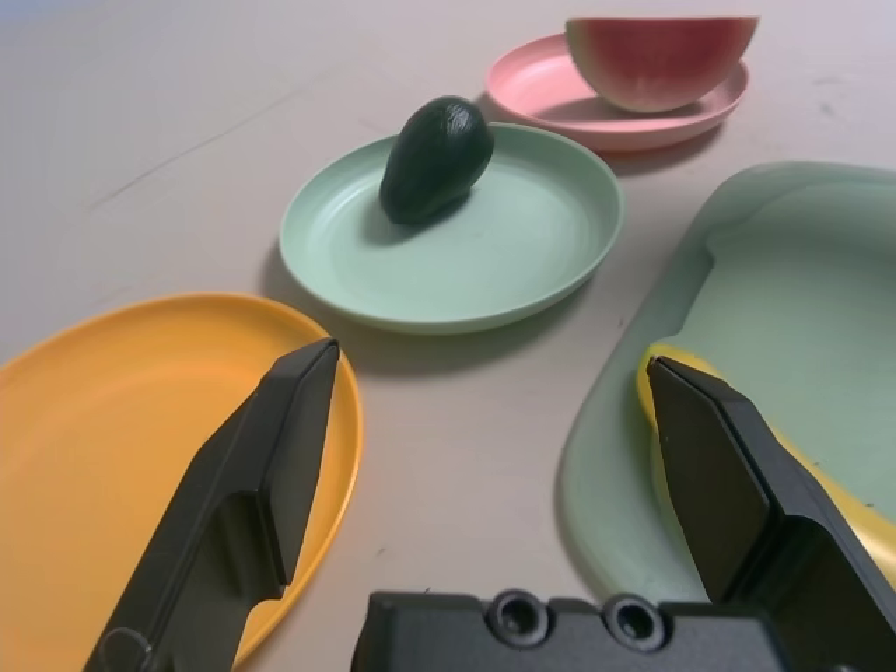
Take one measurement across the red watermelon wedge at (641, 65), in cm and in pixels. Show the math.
True size ≈ 11.3 cm
Edges: (574, 65), (735, 65)
Size in pixels = 735 − 574 = 161 px
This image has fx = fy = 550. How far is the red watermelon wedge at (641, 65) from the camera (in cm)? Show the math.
Depth = focal length × true size / size in pixels = 550 × 11.3 / 161 = 38.6 cm
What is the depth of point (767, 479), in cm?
8.2
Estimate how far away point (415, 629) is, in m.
0.058
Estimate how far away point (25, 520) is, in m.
0.234
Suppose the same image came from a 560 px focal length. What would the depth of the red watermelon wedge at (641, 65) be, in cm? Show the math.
Depth = focal length × true size / size in pixels = 560 × 11.3 / 161 = 39.3 cm
